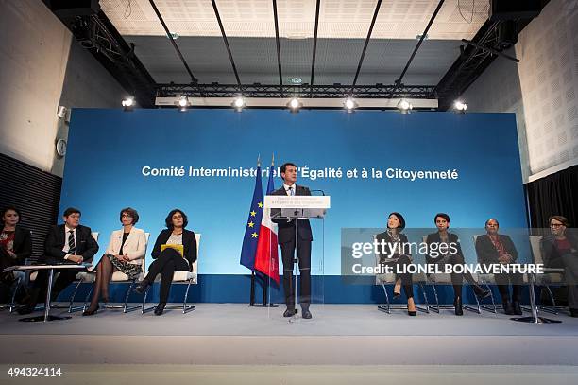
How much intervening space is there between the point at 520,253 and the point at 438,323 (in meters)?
1.91

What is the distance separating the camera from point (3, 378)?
2.46 meters

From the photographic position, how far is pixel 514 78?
22.5 feet

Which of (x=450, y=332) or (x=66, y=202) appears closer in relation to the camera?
(x=450, y=332)

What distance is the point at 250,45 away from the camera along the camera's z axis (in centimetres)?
755

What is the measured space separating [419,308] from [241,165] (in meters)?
3.43

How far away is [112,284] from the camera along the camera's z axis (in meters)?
5.45

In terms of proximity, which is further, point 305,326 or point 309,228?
point 309,228

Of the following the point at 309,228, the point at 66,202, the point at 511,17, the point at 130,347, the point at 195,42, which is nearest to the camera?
the point at 130,347

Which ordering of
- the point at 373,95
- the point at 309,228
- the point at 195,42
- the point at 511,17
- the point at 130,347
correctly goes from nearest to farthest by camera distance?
the point at 130,347 → the point at 309,228 → the point at 511,17 → the point at 195,42 → the point at 373,95

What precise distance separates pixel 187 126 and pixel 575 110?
5908 millimetres

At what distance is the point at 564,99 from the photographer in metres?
5.58

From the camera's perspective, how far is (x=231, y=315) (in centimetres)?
412

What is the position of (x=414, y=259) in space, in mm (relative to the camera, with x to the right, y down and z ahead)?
(1559, 836, 4656)

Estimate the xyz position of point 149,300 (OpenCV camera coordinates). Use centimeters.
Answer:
(-202, 156, 543)

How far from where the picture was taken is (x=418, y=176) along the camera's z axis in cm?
615

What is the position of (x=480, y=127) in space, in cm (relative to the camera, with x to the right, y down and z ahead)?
(322, -110, 630)

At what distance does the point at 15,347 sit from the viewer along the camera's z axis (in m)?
2.71

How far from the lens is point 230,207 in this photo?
19.7 feet

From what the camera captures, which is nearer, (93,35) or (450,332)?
(450,332)

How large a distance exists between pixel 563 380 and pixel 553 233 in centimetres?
267

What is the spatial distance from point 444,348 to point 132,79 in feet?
26.3

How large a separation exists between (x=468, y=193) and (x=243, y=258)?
3806 millimetres
